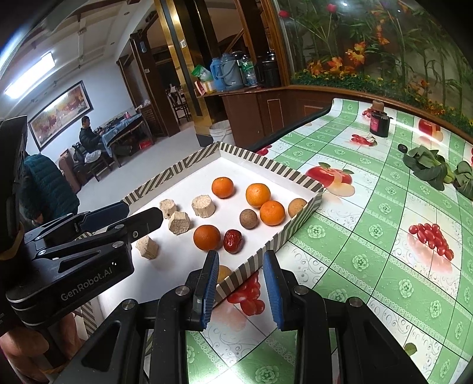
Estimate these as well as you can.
Question: Is the breadth of the red date smaller than 1.1 cm? Write 1 for yes and 0 for no.
Answer: 0

Question: Compute the depth of the green checked fruit-print cloth in camera coordinates.
Answer: Around 18.0 cm.

Question: Give me the range from the camera to the cork lid.
Answer: Around 29.8 cm.

